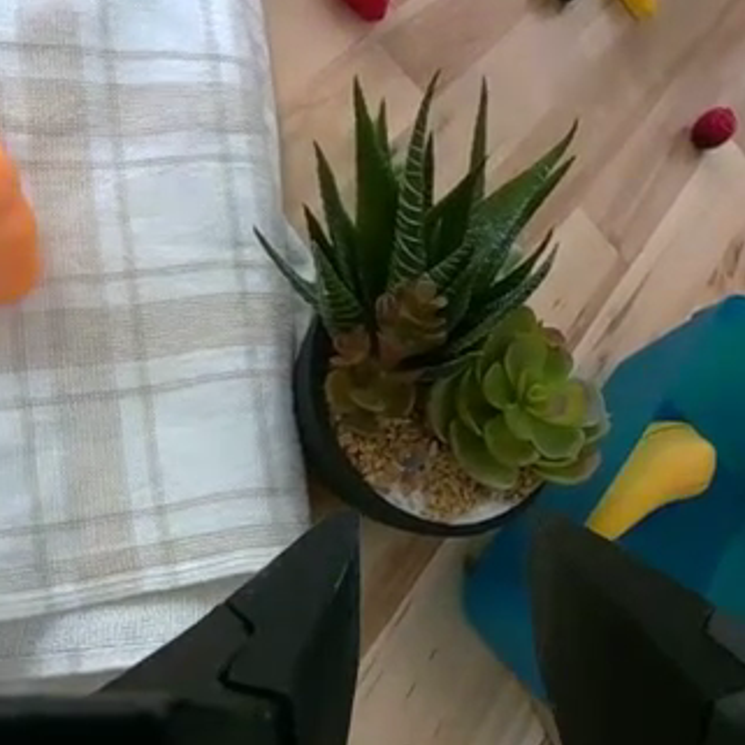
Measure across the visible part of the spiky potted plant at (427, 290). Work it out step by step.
Physical span ≈ 12.6 cm
Endpoints: (409, 136), (457, 533)
Apparent span = √((457 − 409)² + (533 − 136)²) = 400 px
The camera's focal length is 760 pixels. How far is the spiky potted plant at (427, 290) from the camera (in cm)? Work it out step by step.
Distance = focal length × physical span ÷ apparent span = 760 × 12.6 ÷ 400 = 23.9 cm
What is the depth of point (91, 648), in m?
0.222
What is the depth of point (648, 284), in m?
0.411
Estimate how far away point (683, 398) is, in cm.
39.1
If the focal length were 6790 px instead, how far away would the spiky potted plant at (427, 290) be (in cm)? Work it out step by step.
Distance = focal length × physical span ÷ apparent span = 6790 × 12.6 ÷ 400 = 213.9 cm
